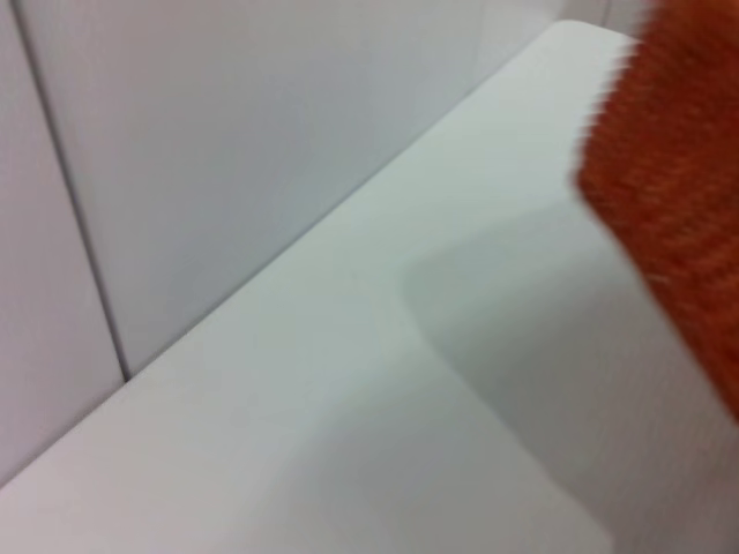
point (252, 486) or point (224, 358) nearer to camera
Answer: point (252, 486)
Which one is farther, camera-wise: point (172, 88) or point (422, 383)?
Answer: point (422, 383)
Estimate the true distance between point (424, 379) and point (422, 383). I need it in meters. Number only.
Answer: 0.004
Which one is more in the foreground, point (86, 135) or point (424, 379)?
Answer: point (86, 135)
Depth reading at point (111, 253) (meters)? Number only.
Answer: 0.351
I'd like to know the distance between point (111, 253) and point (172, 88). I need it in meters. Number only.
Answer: 0.086
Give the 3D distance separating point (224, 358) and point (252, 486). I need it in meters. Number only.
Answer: 0.083
